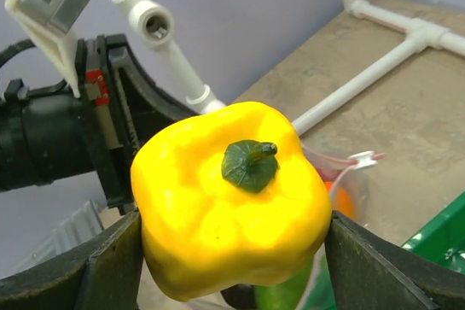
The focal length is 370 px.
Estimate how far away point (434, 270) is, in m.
0.08
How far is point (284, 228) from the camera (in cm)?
11.5
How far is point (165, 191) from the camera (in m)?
0.12
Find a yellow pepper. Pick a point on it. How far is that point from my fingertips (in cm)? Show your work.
Where the fingertips would meet: at (236, 216), depth ≈ 14.8 cm
Yellow pepper: at (230, 190), depth ≈ 11.9 cm
Ahead = object depth - fingertip depth = 11.9 - 14.8 = -2.9 cm
Right of the fingertips ≈ -0.2 cm
Down from the fingertips ≈ -1.3 cm
Straight-line distance = √(ahead² + right² + down²) = √((-2.9)² + (-0.2)² + (-1.3)²) = 3.2 cm
